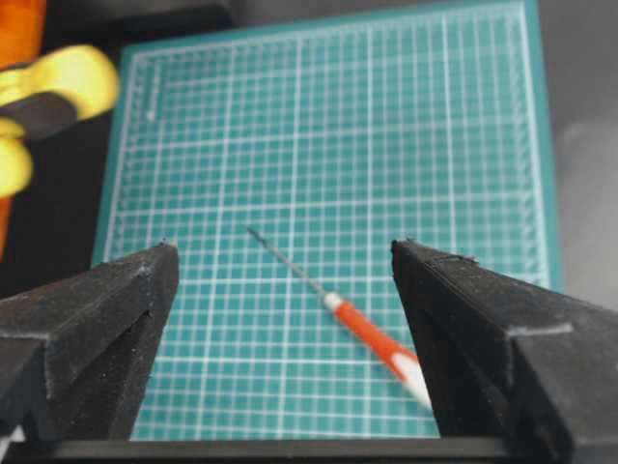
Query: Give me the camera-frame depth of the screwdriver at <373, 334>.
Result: about 35.1 cm
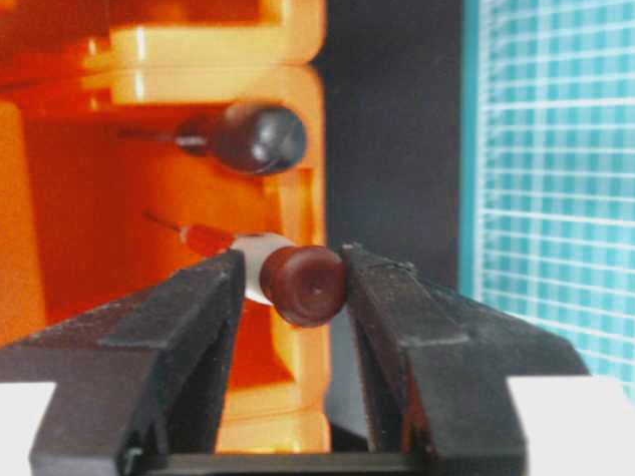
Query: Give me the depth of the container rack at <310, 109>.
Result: about 20.1 cm
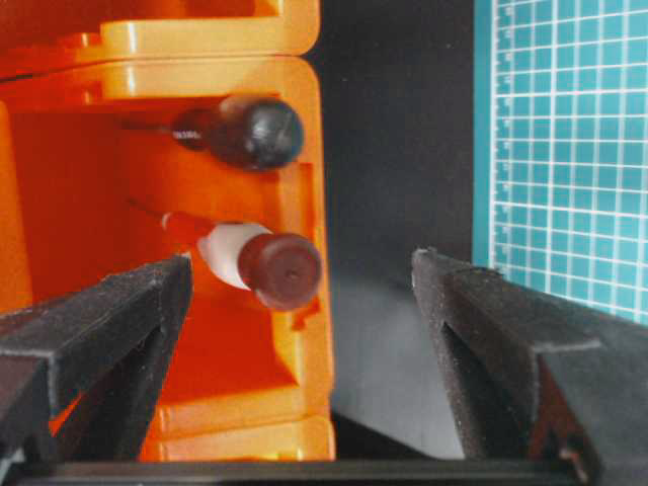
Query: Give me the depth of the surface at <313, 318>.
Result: about 19.8 cm
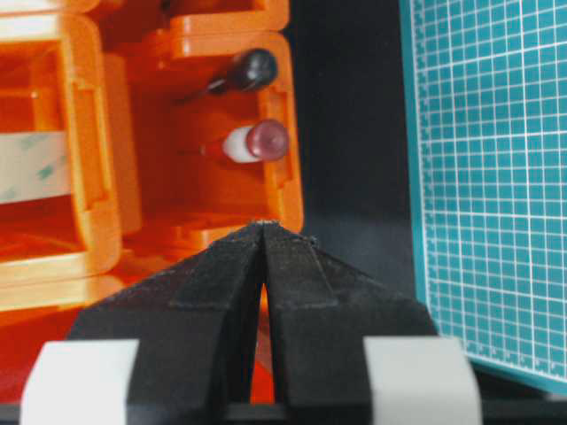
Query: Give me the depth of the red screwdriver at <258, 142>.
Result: about 25.8 cm
